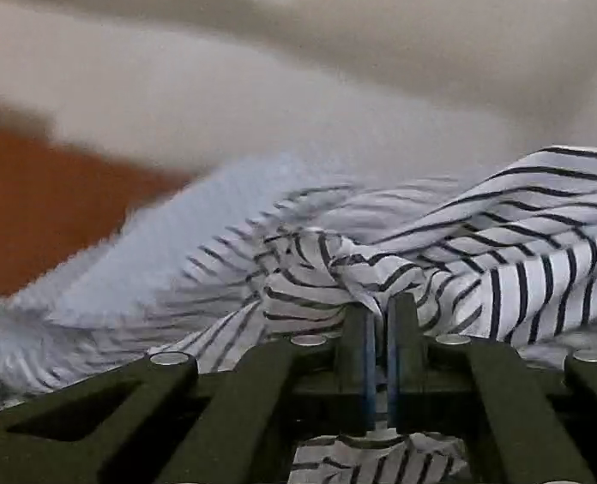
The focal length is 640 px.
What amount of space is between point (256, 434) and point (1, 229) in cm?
38.7

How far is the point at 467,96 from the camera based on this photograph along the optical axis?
42.7 centimetres

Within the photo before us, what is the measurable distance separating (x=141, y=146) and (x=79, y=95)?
0.215 feet

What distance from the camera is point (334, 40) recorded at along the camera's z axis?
16.07 inches

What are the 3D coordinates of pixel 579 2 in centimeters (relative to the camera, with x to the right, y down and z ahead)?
(18.0, -15.2, 36.2)

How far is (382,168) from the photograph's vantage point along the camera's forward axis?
487 millimetres

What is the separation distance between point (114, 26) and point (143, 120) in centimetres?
8.4

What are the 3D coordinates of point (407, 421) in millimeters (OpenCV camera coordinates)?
(17, 29, 99)

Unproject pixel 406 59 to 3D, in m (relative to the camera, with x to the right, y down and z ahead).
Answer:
(0.071, -0.122, 0.412)

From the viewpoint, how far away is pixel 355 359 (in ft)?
0.346

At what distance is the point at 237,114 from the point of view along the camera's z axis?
0.465m

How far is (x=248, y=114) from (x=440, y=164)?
0.151 metres

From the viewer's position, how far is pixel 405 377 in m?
0.101

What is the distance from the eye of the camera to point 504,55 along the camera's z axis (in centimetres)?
39.9

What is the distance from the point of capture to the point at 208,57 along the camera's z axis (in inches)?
16.92

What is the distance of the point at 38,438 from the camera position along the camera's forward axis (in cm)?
7.4
